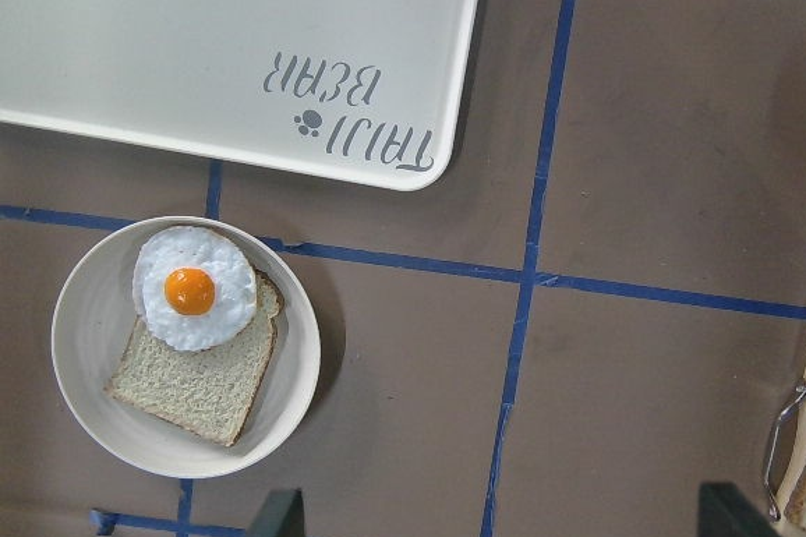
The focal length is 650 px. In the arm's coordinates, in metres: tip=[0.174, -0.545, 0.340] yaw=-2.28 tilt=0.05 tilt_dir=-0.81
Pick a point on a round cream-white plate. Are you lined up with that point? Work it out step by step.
Round cream-white plate: at (85, 350)
Going straight down, the gripper lands at: (464, 314)
Gap right in the picture ≈ -0.287 m
Gap up in the picture ≈ -0.018 m
Picture right, in the arm's axes = (cos(yaw), sin(yaw)) = (cos(-2.28), sin(-2.28)) = (-0.651, -0.759)
Picture up, in the arm's axes = (-sin(yaw), cos(yaw)) = (0.759, -0.651)
Move = gap right × picture right + gap up × picture up = -0.287 × (-0.651, -0.759) + (-0.018) × (0.759, -0.651) = (0.173, 0.230) m
New position = tip + move = (0.174, -0.545) + (0.173, 0.230) = (0.347, -0.315) m
Length of the move = √(0.173² + 0.230²) = 0.288 m
Lined up (within 0.02 m)? 0.288 ≥ 0.02, so no
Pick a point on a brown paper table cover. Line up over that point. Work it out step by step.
Brown paper table cover: at (628, 183)
Going straight down, the gripper lands at: (464, 314)
Gap right in the picture ≈ 0.124 m
Gap up in the picture ≈ 0.096 m
Picture right, in the arm's axes = (cos(yaw), sin(yaw)) = (cos(-2.28), sin(-2.28)) = (-0.651, -0.759)
Picture up, in the arm's axes = (-sin(yaw), cos(yaw)) = (0.759, -0.651)
Move = gap right × picture right + gap up × picture up = 0.124 × (-0.651, -0.759) + 0.096 × (0.759, -0.651) = (-0.008, -0.157) m
New position = tip + move = (0.174, -0.545) + (-0.008, -0.157) = (0.166, -0.702) m
Length of the move = √((-0.008)² + (-0.157)²) = 0.157 m
Lined up before moving (within 0.02 m)? 0.157 ≥ 0.02, so no
